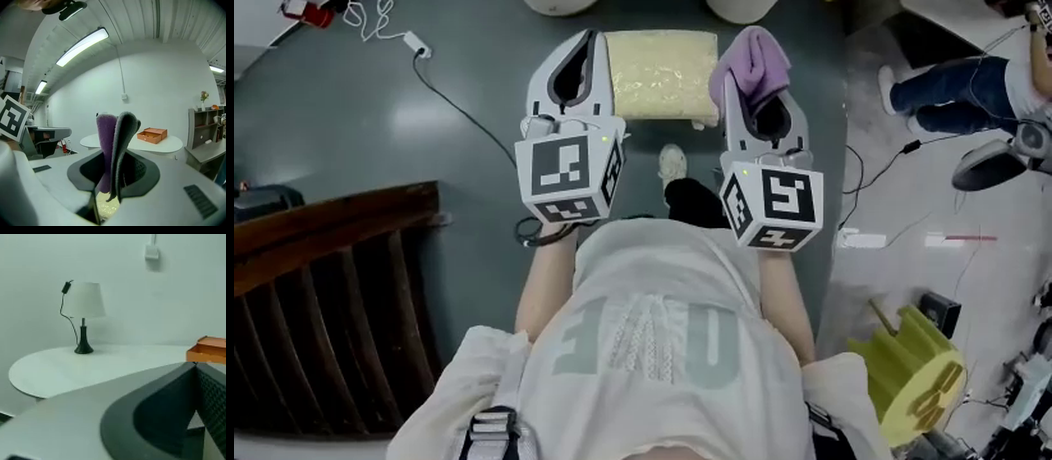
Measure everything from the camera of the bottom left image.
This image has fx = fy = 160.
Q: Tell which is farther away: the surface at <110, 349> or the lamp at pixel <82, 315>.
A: The surface at <110, 349>.
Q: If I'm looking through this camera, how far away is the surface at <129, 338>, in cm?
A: About 106.3 cm.
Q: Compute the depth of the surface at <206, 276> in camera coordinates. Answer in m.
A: About 0.850 m.
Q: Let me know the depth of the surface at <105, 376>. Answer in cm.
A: About 70.4 cm.
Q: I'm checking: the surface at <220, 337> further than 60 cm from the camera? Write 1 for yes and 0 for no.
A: 1
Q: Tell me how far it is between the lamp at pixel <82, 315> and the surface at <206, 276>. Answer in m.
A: About 0.764 m.
